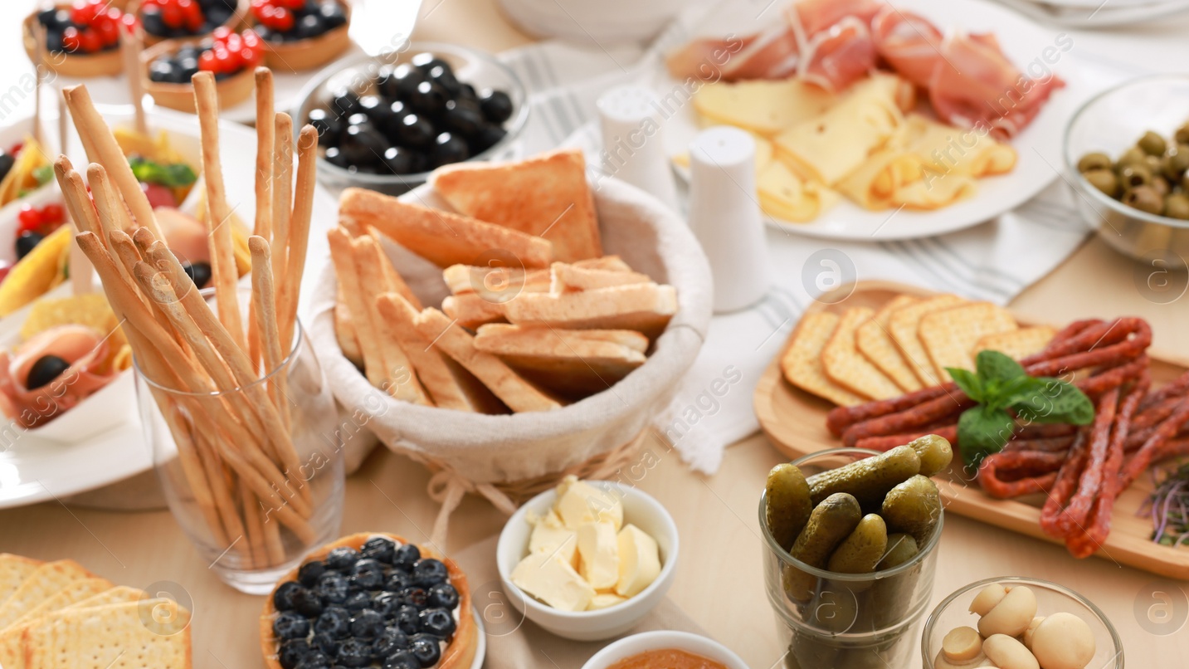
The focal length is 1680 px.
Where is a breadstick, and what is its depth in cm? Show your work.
Position in the image: (216, 206)
Opposite edges: (202, 70), (234, 339)
Apparent size = sqrt((234 - 202)^2 + (339 - 70)^2) = 271 px
Physical size: about 12.5 cm
Distance from the camera = focal length * physical size / apparent size = 1680 * 12.5 / 271 = 77.5 cm
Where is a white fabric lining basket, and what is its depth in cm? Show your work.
Position in the image: (535, 433)
Opposite edges: (344, 441), (710, 285)
Apparent size = sqrt((710 - 344)^2 + (441 - 285)^2) = 398 px
Physical size: about 19.4 cm
Distance from the camera = focal length * physical size / apparent size = 1680 * 19.4 / 398 = 81.9 cm
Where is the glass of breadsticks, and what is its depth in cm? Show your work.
Position in the image: (223, 356)
Opposite edges: (196, 77), (275, 579)
Apparent size = sqrt((275 - 196)^2 + (579 - 77)^2) = 508 px
Physical size: about 23.4 cm
Distance from the camera = focal length * physical size / apparent size = 1680 * 23.4 / 508 = 77.4 cm
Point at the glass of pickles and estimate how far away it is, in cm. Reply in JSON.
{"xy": [851, 568], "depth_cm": 69.7}
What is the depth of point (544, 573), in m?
0.786
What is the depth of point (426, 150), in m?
1.022
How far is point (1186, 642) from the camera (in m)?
0.794
